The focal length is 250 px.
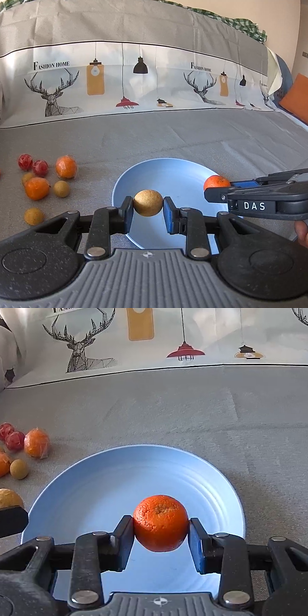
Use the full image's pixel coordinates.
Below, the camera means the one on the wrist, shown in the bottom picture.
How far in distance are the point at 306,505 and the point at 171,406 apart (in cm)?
24.4

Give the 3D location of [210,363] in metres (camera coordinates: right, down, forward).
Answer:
(0.113, -0.201, 0.490)

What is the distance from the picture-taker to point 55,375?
0.553 m

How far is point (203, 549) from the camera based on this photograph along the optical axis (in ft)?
0.324

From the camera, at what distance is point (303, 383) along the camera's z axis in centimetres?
40.1

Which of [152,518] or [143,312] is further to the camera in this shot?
[143,312]

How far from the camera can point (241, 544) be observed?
89 millimetres

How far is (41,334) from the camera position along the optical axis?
573mm

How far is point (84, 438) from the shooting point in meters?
0.361

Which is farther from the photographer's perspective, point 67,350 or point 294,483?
point 67,350

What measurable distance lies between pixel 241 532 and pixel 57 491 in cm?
18.7

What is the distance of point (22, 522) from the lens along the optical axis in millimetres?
153

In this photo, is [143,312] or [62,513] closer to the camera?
[62,513]

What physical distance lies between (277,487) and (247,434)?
93 millimetres

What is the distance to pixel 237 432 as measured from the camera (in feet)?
1.070

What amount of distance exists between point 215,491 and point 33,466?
0.244 m

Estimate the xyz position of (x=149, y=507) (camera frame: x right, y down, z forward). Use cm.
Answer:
(-0.3, 2.6, 14.3)
